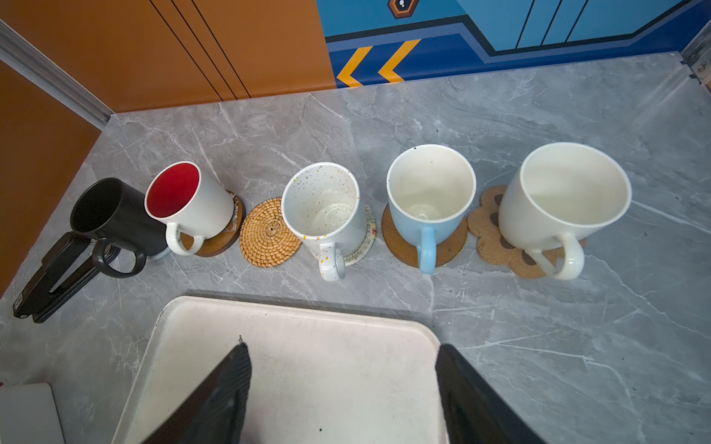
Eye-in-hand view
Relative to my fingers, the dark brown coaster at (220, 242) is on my left.
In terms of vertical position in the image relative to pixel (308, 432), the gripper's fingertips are further up.
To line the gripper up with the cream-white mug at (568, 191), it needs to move 23.7 centimetres right.
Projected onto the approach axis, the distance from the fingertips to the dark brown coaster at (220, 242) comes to 26.7 centimetres.
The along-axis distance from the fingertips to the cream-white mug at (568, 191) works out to 18.0 centimetres.
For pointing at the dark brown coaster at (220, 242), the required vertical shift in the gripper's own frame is down.
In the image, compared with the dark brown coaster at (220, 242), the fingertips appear lower.
